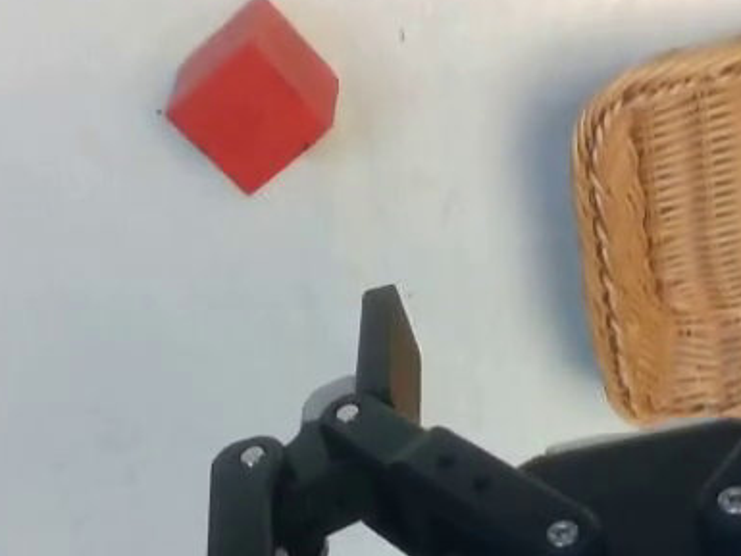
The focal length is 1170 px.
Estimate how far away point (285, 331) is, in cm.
60.3
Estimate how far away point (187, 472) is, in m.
0.66
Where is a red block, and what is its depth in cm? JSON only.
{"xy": [253, 99], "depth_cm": 46.8}
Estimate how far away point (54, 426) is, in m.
0.64
